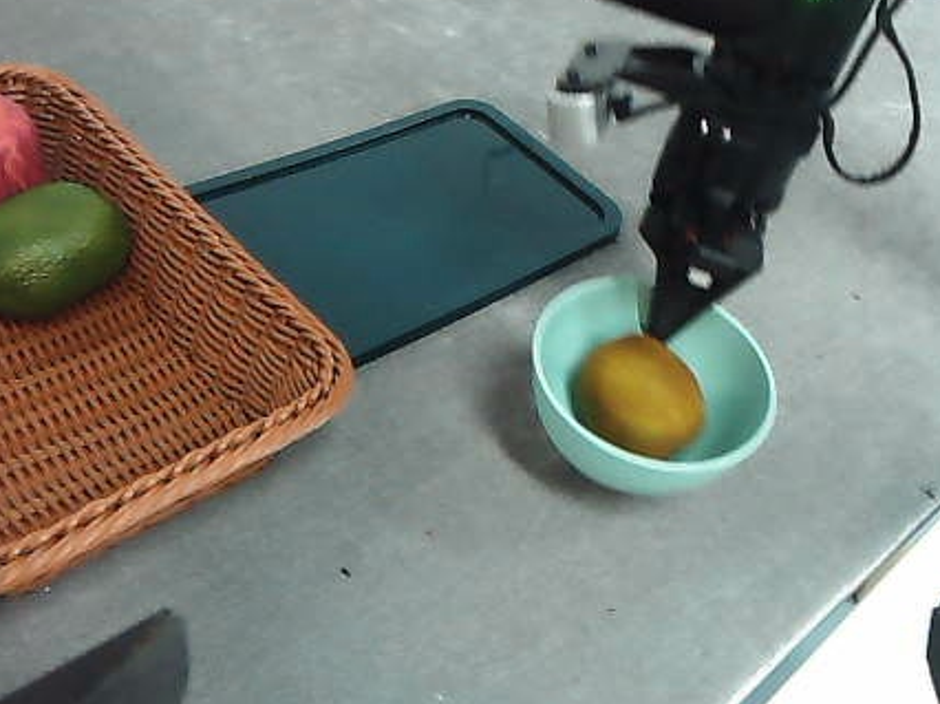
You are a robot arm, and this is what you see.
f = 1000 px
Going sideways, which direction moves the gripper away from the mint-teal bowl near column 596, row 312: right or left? Left
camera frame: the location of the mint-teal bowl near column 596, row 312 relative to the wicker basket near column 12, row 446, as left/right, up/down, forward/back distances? Right: 258mm / up: 66mm / forward: 84mm
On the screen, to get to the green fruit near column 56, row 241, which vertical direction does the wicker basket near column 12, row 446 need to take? Up
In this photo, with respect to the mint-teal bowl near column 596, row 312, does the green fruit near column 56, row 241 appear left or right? Left
